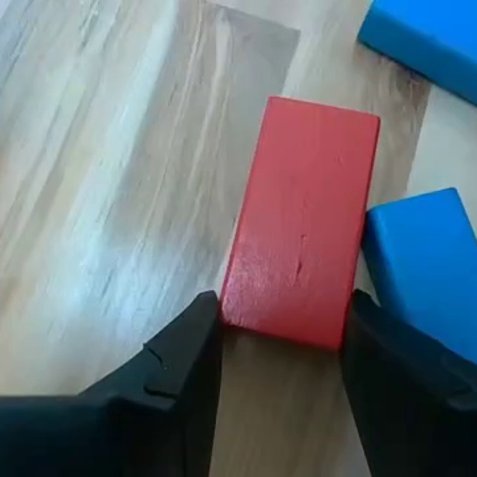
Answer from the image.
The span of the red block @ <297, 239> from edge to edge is 28 mm.
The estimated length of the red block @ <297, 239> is 56 mm.
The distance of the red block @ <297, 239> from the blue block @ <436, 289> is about 36 mm.
